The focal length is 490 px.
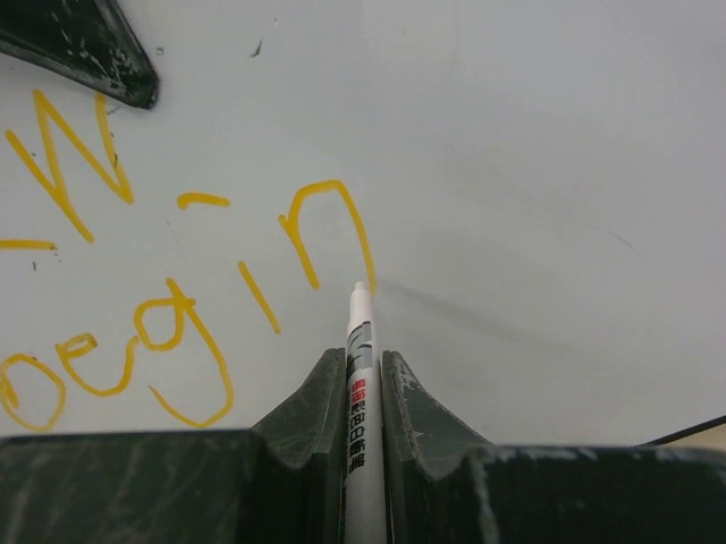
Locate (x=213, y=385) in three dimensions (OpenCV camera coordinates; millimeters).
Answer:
(-65, 50, 215)

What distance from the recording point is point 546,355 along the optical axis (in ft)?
0.736

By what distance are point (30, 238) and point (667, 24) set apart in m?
0.233

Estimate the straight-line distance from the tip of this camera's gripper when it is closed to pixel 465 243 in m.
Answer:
0.071

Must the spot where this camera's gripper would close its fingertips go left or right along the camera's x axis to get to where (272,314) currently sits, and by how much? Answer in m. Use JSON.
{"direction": "left", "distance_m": 0.038}

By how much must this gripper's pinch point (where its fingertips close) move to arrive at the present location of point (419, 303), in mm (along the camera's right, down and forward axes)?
(22, -15, 56)

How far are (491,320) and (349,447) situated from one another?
0.150 m

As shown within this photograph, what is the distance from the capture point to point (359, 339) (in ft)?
0.469

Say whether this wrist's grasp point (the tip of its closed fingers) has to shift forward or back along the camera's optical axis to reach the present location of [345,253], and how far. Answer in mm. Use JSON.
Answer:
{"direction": "forward", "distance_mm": 43}

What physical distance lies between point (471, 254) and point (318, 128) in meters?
0.077

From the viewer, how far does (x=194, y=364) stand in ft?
0.688

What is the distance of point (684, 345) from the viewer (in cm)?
22.9

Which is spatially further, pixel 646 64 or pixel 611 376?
pixel 611 376

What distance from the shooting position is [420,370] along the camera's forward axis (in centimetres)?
22.1

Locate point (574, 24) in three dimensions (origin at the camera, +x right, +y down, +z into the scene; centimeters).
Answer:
(6.9, -8.1, 15.9)

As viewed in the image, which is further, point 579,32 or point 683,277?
point 683,277

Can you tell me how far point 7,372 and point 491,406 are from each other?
214 mm

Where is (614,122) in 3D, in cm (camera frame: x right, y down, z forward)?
(9.1, -5.4, 17.5)

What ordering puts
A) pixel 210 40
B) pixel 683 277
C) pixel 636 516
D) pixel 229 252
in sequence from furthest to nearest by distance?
pixel 683 277
pixel 229 252
pixel 210 40
pixel 636 516

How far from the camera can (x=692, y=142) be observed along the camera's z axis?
0.181m

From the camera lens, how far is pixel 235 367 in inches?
8.34

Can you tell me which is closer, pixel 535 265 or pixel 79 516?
pixel 79 516

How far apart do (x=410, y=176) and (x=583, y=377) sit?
0.444 ft

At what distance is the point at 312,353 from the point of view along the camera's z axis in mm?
211

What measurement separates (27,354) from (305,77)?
0.158 meters

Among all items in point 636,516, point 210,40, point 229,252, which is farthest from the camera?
point 229,252

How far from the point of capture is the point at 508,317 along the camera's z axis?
21.2 centimetres
